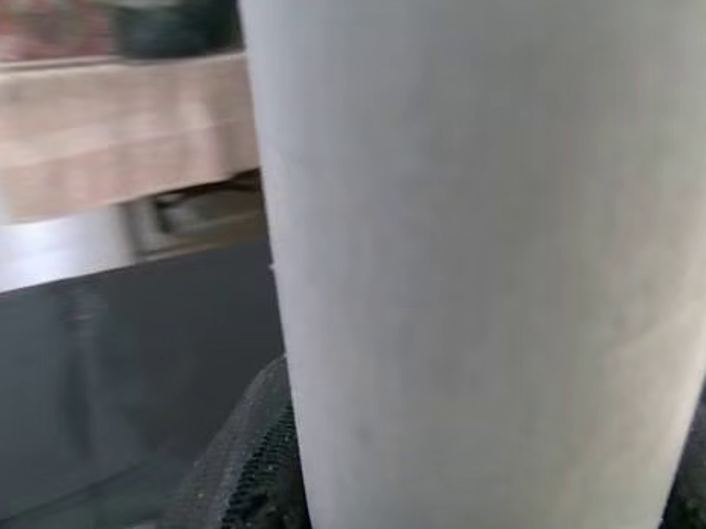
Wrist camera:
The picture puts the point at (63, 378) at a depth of 12 inches.
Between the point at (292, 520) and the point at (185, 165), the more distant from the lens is the point at (185, 165).
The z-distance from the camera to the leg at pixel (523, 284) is 2 inches.
